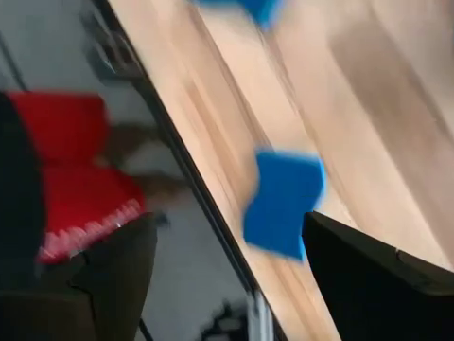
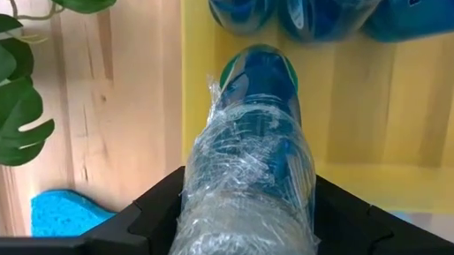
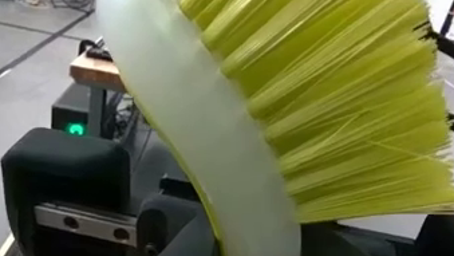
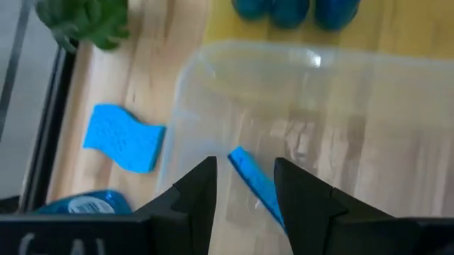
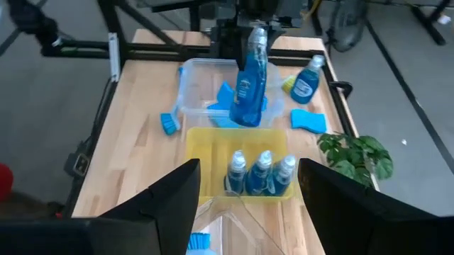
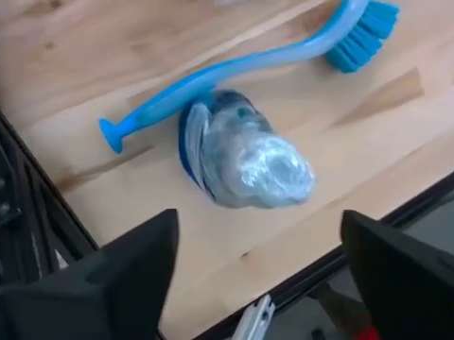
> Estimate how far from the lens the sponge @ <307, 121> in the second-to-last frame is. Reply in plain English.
I'd say 70.1 centimetres.
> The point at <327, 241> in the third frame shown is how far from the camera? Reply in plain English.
Estimated at 8.5 centimetres.
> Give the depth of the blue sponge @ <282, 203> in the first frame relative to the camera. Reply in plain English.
Close to 31.2 centimetres.
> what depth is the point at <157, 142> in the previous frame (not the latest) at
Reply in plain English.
Around 64.4 centimetres.
